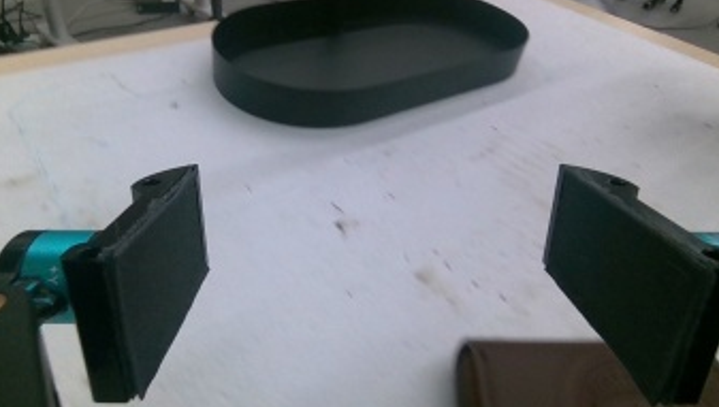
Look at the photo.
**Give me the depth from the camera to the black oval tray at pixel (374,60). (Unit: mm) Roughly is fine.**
Approximately 406 mm.

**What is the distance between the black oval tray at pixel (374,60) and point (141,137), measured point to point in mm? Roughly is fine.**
That's roughly 212 mm.

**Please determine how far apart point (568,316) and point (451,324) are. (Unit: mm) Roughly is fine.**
It comes to 60 mm.

